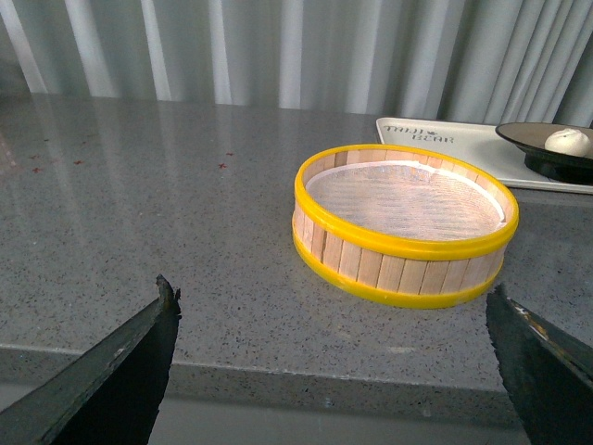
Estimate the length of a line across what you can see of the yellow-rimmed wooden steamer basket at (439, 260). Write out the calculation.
Real size ≈ 18.6 cm
Edges: (295, 206), (506, 245)
Size in pixels = sqrt((506 - 295)^2 + (245 - 206)^2) = 215 px
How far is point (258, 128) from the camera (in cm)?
71.9
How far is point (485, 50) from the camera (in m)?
0.717
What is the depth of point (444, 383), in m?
0.253
